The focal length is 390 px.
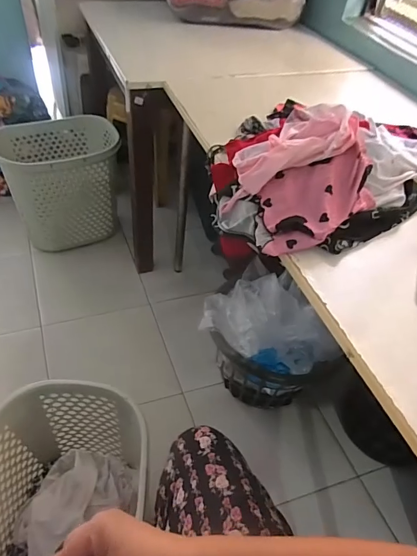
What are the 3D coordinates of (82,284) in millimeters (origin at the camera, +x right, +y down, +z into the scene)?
(-502, 32, 1512)

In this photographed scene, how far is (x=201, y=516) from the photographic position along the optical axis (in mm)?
496

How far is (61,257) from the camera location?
162.9 centimetres

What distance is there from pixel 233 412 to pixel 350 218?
2.341 ft

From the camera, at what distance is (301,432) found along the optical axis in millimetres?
1133

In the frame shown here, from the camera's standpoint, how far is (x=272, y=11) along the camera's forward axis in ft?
4.95

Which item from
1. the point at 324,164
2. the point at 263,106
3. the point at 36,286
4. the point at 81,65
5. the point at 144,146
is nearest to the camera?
the point at 324,164

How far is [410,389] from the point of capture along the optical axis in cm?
49.0

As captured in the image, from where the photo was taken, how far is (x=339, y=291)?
0.60 metres

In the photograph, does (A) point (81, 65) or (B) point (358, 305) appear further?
(A) point (81, 65)

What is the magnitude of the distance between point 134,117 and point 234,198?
606 mm

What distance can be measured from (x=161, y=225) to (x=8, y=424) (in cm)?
101.2

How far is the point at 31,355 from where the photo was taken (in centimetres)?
124.1

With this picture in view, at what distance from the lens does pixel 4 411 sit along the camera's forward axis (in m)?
0.69

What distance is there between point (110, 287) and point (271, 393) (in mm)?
774

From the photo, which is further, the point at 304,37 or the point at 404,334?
the point at 304,37

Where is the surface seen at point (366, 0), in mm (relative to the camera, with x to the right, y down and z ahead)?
(517, -899, 1449)

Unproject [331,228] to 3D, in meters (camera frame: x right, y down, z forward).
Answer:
(0.197, -0.075, 0.652)

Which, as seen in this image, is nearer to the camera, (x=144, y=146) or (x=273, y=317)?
(x=273, y=317)

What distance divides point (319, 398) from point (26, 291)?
1126mm

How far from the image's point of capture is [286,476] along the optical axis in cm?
102.7

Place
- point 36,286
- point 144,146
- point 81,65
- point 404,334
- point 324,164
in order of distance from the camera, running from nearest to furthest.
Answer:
point 404,334
point 324,164
point 144,146
point 36,286
point 81,65

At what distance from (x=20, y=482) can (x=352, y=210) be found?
0.87 metres
